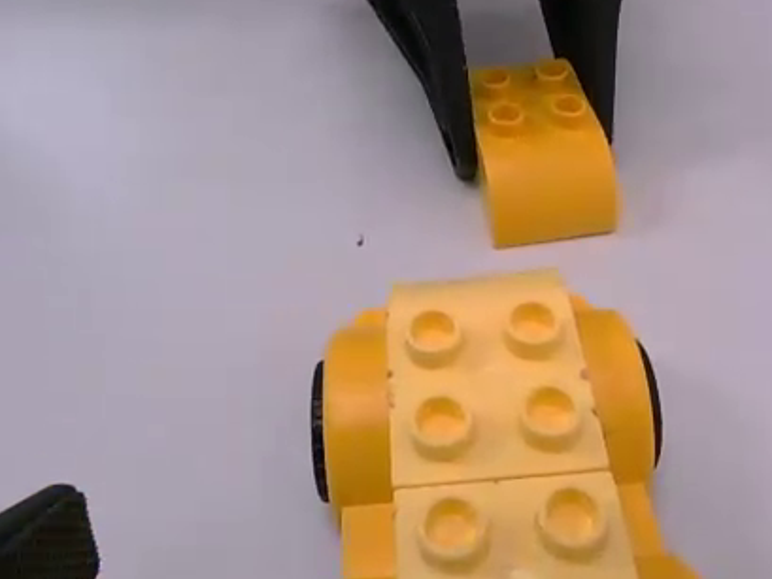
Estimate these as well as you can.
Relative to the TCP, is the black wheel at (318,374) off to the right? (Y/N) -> N
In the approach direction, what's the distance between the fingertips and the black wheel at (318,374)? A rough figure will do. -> ~0.04 m
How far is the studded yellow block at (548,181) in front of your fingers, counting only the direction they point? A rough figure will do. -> ~0.10 m
